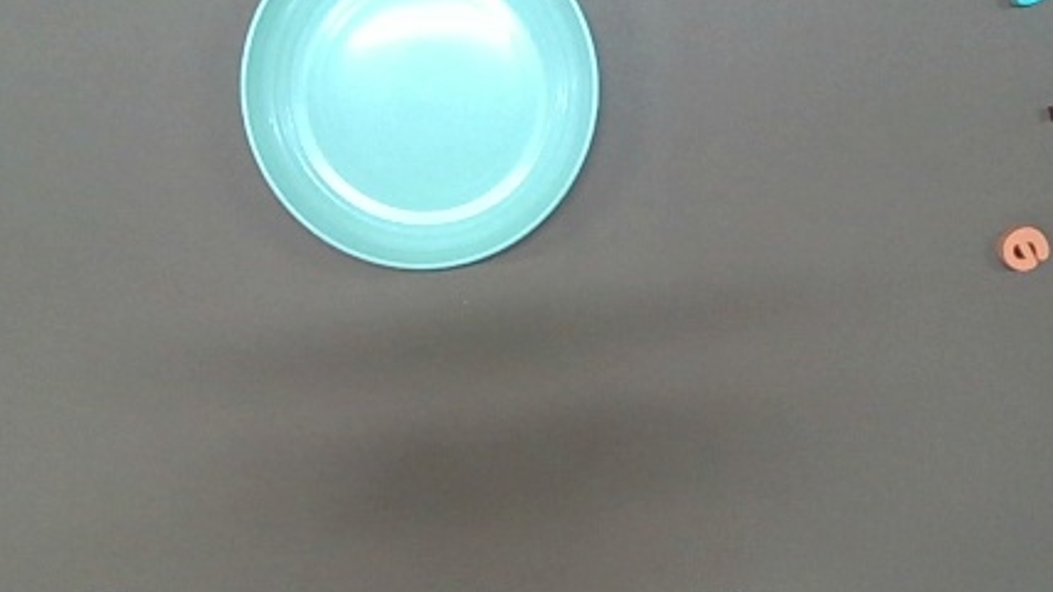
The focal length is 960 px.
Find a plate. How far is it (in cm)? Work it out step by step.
Position in the image: (417, 65)
Opposite edges: (242, 87), (598, 87)
Size in the image = 598 - 242 = 356 px
True size ≈ 19.5 cm
Depth = focal length * true size / size in the image = 960 * 19.5 / 356 = 52.6 cm
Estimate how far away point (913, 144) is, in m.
0.55
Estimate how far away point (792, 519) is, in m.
0.58
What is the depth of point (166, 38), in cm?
54.5
